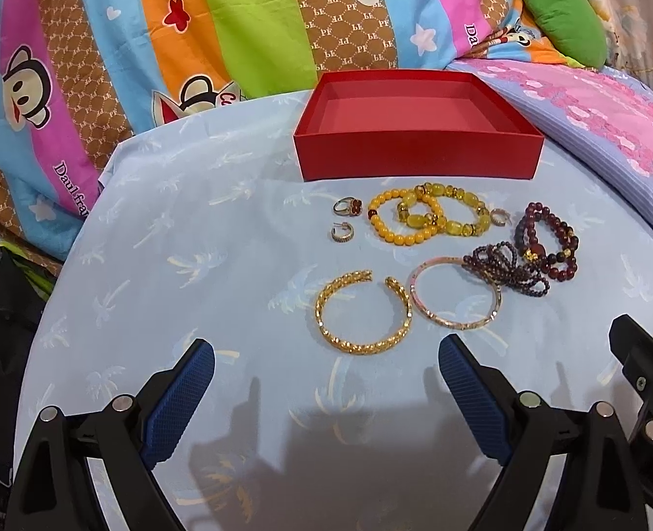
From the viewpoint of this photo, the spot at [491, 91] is 0.31 m away.
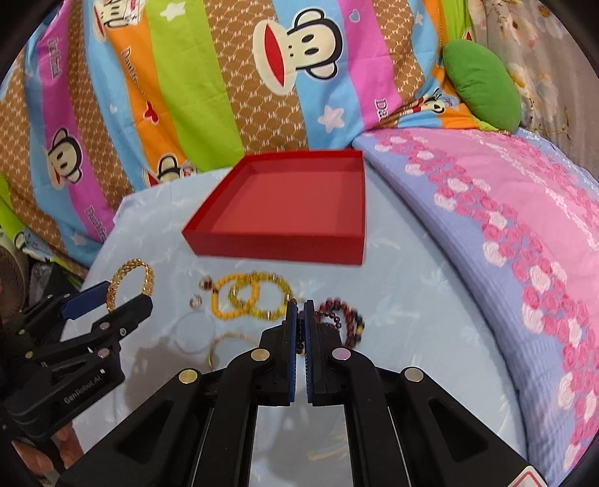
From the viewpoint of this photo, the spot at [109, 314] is 0.11 m away.
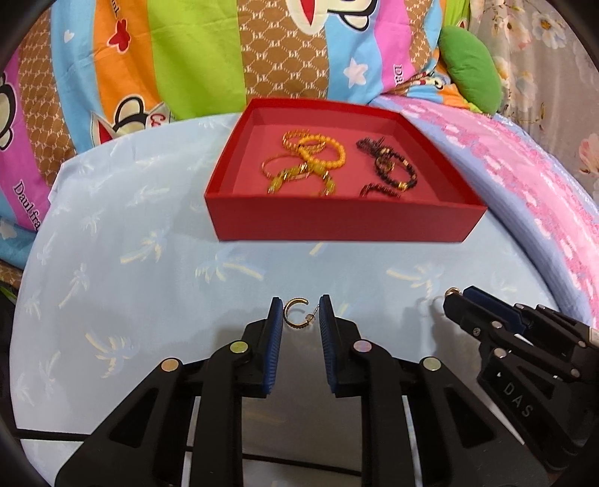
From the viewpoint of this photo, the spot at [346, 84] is 0.35 m away.
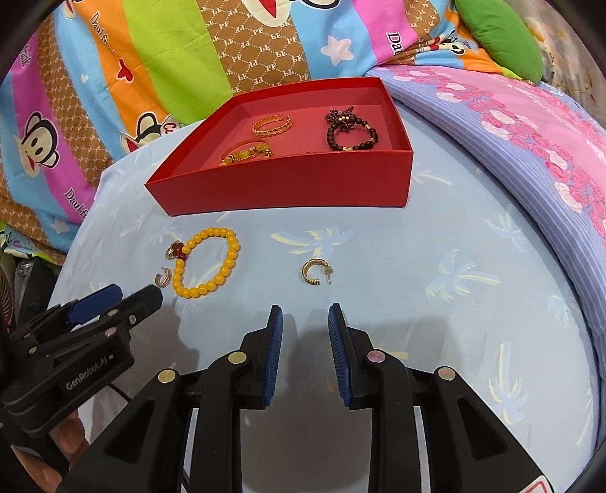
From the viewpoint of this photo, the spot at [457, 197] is 0.17 m away.
